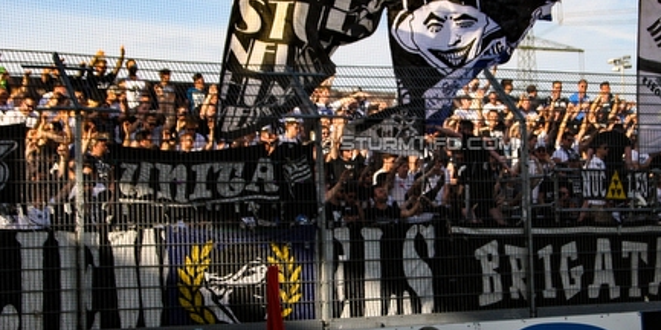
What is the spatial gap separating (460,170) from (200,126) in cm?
266

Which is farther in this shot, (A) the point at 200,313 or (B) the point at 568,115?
(B) the point at 568,115

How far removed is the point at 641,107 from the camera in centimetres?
1308

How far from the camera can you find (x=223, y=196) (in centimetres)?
1090

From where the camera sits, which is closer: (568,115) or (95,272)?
(95,272)

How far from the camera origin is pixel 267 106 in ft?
37.4

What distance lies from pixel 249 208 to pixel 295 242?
54 cm

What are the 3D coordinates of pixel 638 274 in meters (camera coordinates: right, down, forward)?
(3.23, 1.15, 12.92)

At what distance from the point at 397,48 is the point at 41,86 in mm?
4577

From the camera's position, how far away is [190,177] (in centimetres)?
1080

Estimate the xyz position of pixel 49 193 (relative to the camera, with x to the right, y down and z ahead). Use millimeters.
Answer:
(-2289, 229, 10415)

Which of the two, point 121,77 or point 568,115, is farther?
point 568,115

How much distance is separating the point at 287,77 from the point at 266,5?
1.82 meters

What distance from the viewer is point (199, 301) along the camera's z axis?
35.6 ft

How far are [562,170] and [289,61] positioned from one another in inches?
121

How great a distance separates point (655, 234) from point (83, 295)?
603 centimetres

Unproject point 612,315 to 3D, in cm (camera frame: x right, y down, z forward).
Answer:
(287, 153, 1257)

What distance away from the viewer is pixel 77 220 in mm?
10426

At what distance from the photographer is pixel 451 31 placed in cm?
1400

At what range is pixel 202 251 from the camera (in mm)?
10823

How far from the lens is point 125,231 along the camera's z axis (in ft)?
34.8
